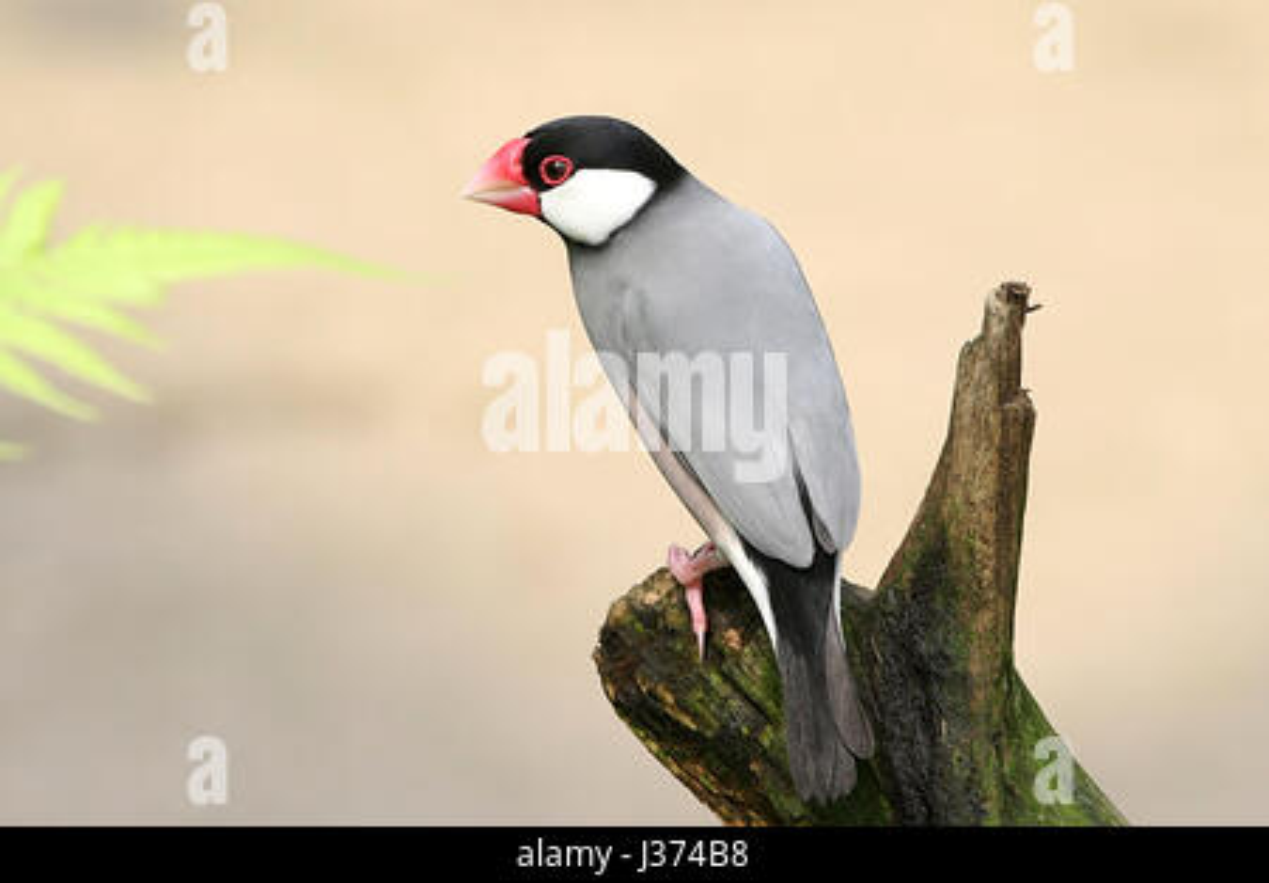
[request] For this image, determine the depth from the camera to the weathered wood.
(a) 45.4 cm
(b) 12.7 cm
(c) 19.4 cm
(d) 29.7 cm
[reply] a
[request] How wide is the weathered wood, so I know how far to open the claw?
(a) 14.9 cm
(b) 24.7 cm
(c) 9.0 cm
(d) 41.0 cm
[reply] c
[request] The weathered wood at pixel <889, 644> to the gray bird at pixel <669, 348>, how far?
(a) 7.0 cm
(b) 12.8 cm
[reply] a
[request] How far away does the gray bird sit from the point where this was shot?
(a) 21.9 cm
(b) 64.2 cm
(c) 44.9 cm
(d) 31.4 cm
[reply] c
